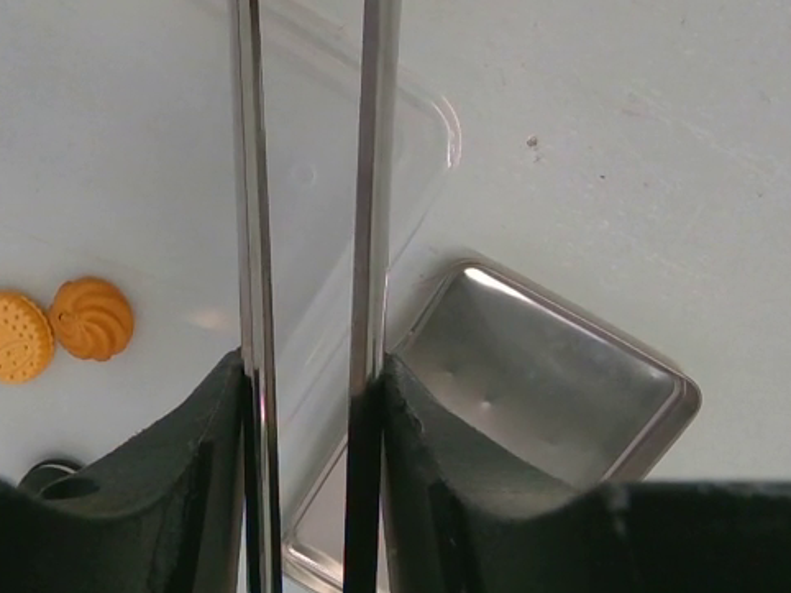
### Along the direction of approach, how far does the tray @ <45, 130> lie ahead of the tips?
15.7 cm

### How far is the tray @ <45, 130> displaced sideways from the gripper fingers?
12.3 cm left

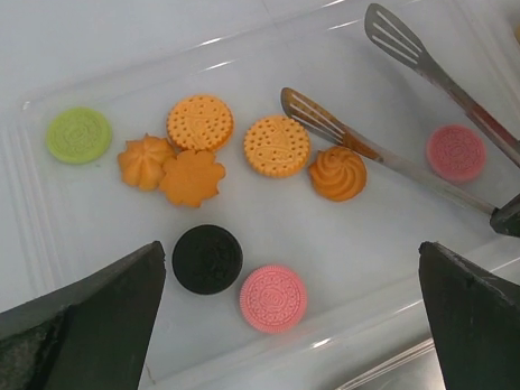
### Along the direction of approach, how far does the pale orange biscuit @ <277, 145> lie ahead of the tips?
15.2 cm

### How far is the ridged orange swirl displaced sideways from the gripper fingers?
3.2 cm right

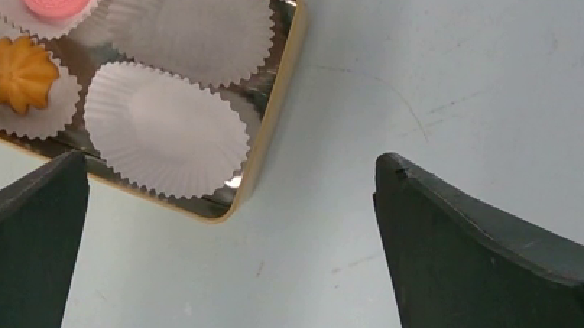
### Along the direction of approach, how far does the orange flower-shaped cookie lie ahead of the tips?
12.3 cm

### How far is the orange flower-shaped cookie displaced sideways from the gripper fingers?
11.3 cm left

